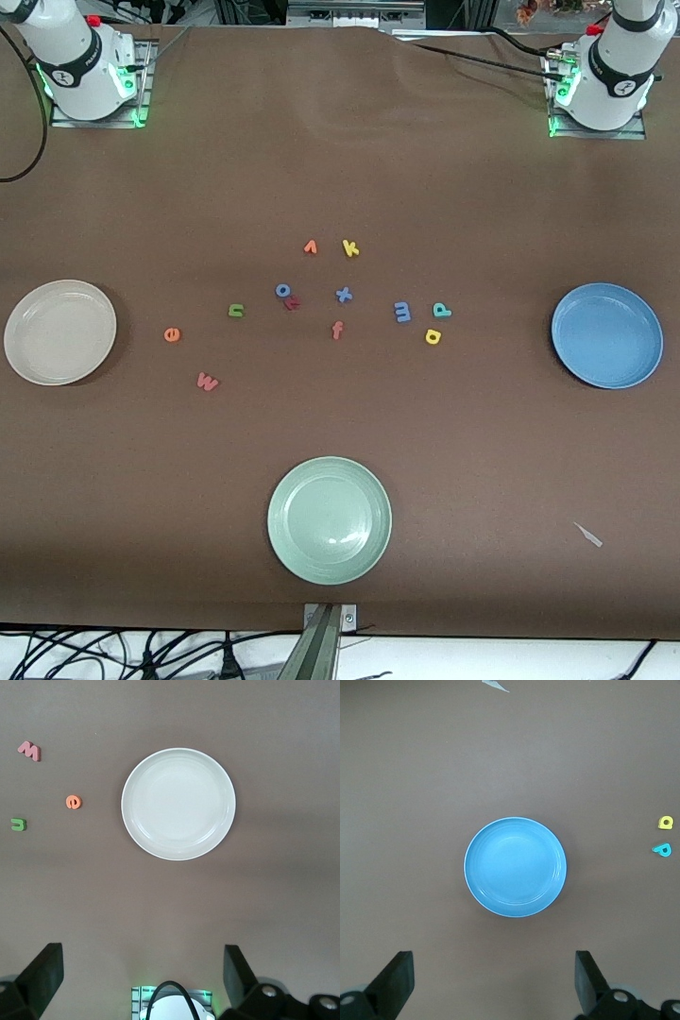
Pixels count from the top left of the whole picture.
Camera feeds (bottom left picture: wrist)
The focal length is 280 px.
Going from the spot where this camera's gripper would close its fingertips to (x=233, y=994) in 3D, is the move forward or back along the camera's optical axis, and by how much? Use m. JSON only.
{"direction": "back", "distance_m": 0.036}

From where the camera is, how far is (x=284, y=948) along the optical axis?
2.003 ft

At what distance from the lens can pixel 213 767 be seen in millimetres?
460

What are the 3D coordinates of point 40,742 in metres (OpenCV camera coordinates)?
(-0.224, -0.187, 0.467)

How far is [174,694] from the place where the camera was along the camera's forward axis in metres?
0.439

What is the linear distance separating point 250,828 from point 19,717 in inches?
17.64

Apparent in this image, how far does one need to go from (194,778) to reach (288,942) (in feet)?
1.354

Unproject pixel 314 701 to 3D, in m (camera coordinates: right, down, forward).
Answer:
(0.230, -0.237, 0.439)

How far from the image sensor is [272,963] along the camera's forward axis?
0.625 meters

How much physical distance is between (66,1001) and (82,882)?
0.354m

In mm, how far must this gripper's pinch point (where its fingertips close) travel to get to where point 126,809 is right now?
354

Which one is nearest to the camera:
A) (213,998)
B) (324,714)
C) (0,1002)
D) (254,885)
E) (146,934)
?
(0,1002)

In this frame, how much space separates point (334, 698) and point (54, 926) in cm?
68.4

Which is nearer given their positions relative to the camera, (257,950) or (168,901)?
(168,901)

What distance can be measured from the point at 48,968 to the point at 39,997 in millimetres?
13

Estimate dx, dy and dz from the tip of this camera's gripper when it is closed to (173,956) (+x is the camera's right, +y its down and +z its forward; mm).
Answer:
(23, 182, 462)

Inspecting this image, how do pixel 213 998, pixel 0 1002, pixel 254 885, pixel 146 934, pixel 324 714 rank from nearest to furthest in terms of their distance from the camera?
pixel 0 1002 → pixel 324 714 → pixel 254 885 → pixel 146 934 → pixel 213 998

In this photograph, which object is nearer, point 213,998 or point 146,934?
point 146,934

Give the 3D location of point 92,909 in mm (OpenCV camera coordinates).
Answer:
(-167, 129, 586)

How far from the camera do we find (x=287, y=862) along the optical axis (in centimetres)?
53.7

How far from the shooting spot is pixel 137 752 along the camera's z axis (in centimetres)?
47.1

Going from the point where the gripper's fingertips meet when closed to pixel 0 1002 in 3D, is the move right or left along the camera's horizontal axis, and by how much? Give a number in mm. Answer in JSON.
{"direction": "left", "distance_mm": 47}

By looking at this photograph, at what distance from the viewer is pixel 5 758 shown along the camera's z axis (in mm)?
478

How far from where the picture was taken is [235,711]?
1.464 feet

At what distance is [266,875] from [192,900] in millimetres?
158

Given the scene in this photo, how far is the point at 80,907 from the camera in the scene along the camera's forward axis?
0.585m

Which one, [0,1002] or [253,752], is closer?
[0,1002]
